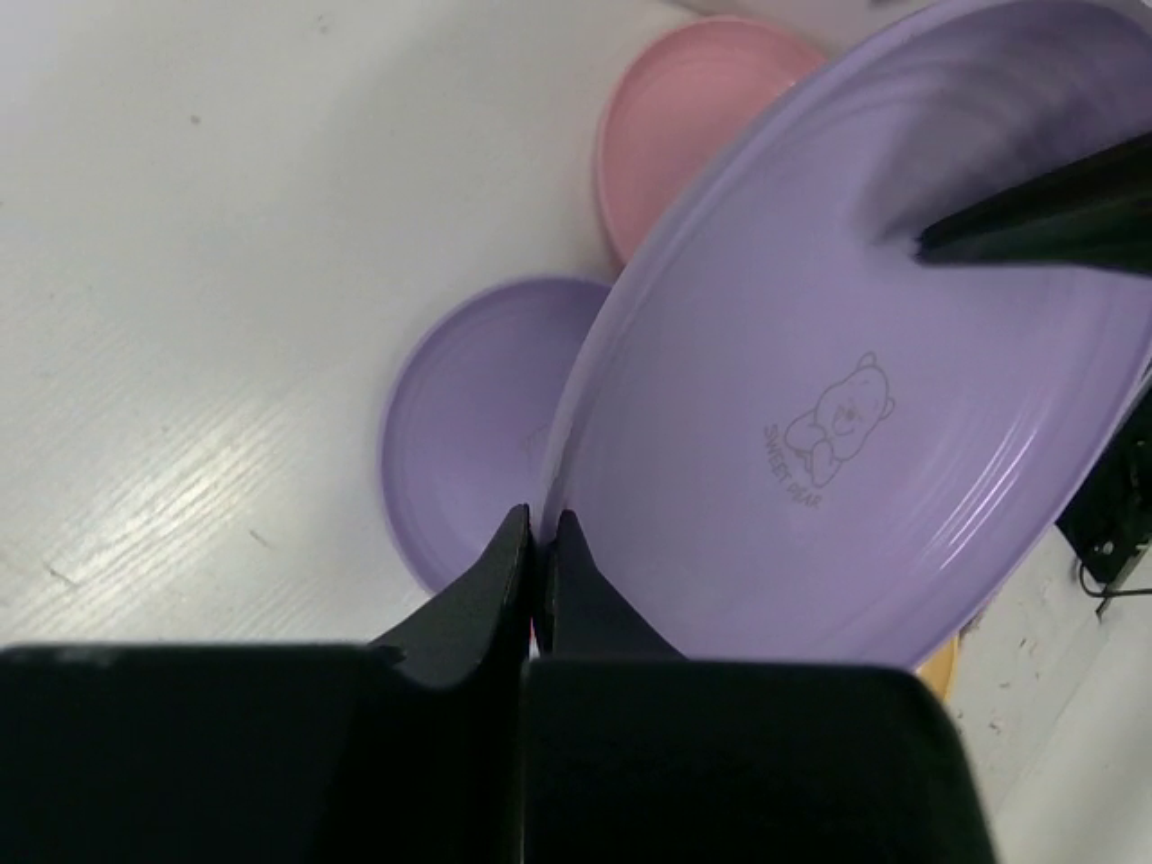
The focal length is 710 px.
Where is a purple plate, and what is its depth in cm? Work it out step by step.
Location: (481, 382)
Edges: (415, 573), (523, 279)
Size in the image = √((523 - 415)² + (573 - 279)²) = 313 px
Physical size ≈ 17.1 cm
Distance = focal length · physical size / size in the image = 710 · 17.1 / 313 = 38.8 cm
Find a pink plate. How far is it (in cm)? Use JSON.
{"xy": [713, 72], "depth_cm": 43.0}
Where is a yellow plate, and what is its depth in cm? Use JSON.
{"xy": [942, 674], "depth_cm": 48.9}
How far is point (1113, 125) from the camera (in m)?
0.150
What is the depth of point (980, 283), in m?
0.175
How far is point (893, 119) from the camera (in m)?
0.133
